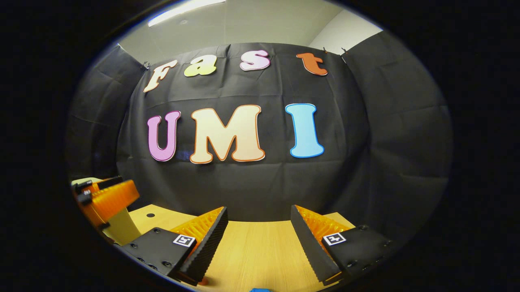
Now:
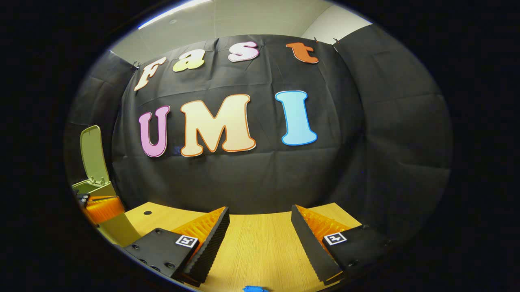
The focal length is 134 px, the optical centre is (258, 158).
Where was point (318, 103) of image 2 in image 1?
[326, 116]
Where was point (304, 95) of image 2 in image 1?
[313, 108]
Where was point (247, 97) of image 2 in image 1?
[258, 108]
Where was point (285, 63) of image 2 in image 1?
[295, 75]
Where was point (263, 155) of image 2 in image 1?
[271, 166]
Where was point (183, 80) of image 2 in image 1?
[195, 86]
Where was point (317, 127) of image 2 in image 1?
[324, 141]
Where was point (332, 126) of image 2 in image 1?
[338, 139]
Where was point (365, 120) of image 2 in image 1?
[369, 132]
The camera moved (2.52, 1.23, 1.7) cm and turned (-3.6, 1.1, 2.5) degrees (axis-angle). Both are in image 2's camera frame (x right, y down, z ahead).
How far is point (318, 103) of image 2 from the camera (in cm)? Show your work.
In image 1: (326, 116)
Lens distortion: too large to triangulate
Depth ~ 52.0 cm
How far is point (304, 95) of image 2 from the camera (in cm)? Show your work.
In image 1: (313, 108)
Lens distortion: too large to triangulate
Depth ~ 51.3 cm
